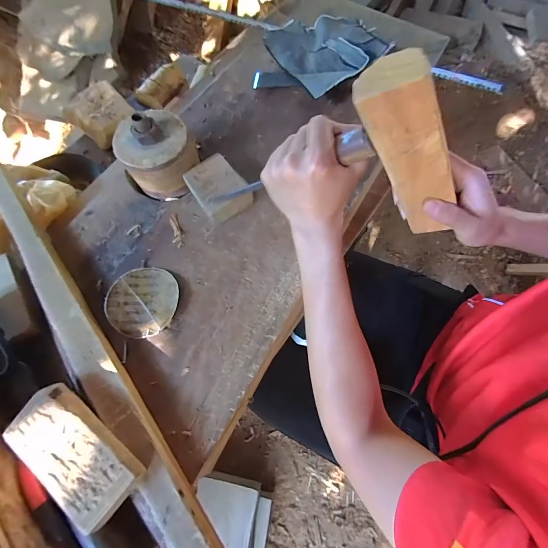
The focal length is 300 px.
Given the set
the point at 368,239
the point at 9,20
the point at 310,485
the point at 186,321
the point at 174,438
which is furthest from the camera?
the point at 9,20

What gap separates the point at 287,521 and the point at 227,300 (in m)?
0.935

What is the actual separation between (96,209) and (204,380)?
306 millimetres

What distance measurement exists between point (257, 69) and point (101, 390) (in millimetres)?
576

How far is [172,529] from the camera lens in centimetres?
31.4

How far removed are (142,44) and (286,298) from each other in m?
1.921

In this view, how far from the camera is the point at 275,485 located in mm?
1000

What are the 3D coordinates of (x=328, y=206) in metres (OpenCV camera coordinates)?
(0.058, -0.071, 0.309)

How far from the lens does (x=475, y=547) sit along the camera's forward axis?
201 millimetres

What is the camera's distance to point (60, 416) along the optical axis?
328mm

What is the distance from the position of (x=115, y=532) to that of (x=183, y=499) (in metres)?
0.071

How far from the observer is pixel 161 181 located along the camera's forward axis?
438 mm

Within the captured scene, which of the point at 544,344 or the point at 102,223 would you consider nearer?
the point at 544,344

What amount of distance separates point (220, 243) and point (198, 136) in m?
0.207

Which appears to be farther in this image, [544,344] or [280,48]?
[280,48]

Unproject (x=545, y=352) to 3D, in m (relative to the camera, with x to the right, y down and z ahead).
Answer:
(0.245, 0.070, 0.263)

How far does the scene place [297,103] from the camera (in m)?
0.514

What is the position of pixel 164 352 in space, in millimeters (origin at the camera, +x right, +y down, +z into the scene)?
(-135, 97, 393)

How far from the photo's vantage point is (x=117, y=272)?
429 millimetres

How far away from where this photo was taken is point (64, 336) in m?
0.376

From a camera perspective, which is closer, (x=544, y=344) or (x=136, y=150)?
(x=544, y=344)

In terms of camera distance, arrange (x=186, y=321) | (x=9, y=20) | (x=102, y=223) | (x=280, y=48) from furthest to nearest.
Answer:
(x=9, y=20)
(x=280, y=48)
(x=102, y=223)
(x=186, y=321)

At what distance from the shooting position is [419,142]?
0.239m
